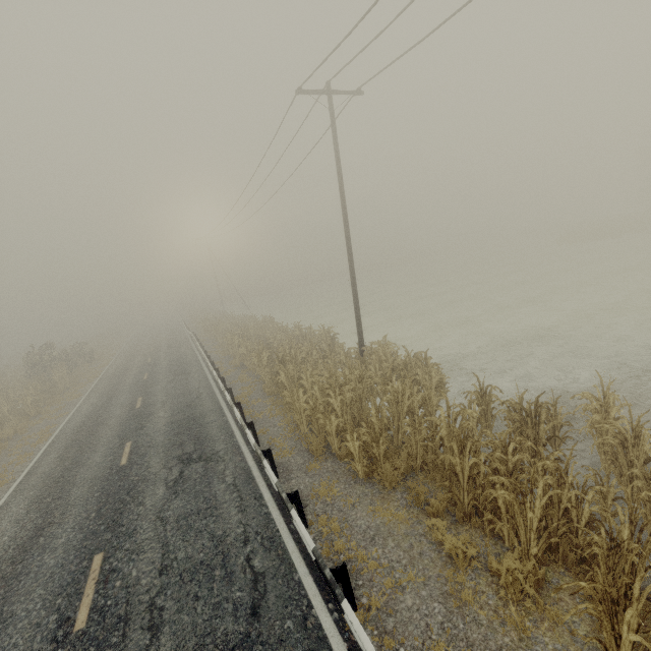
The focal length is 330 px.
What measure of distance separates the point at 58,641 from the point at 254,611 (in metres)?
3.35

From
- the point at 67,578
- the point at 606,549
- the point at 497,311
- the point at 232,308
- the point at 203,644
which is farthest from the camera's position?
the point at 232,308

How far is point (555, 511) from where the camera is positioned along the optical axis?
195 inches

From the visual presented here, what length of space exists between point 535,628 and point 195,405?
13572 millimetres

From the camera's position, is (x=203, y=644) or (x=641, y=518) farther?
(x=641, y=518)

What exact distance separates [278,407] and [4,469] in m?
11.3

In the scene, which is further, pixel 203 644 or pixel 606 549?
pixel 203 644

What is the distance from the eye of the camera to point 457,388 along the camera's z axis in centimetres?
1216

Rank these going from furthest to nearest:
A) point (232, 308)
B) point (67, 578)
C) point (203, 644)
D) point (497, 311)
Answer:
1. point (232, 308)
2. point (497, 311)
3. point (67, 578)
4. point (203, 644)

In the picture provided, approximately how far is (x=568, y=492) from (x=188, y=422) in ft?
40.2

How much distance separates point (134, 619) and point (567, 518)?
748 cm

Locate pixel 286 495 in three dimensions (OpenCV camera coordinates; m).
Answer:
(-0.78, 3.41, 6.52)

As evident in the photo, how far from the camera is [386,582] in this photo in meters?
5.34

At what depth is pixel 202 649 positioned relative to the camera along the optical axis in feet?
15.8

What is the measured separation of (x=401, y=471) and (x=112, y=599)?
19.8ft

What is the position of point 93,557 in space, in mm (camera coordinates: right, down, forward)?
(-5012, 5012, 7020)

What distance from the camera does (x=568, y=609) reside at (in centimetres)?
455

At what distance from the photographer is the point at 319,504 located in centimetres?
751

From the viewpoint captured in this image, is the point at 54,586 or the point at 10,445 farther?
the point at 10,445

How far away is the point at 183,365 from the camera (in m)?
22.8

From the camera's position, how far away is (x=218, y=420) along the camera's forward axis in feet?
41.8

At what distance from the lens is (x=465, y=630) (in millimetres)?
4570

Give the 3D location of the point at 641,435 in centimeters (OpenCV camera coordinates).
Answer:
(583, 204, 600)
